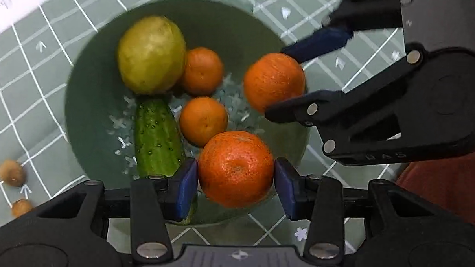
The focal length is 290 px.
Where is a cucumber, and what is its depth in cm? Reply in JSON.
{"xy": [157, 137], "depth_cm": 20.9}
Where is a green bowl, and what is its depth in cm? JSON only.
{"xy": [89, 84], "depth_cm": 22.3}
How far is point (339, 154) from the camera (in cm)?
13.2
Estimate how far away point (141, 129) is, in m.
0.220
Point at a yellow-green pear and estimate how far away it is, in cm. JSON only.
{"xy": [151, 55], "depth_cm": 22.6}
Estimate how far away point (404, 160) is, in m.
0.108
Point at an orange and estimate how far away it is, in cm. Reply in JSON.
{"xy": [236, 167], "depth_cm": 13.6}
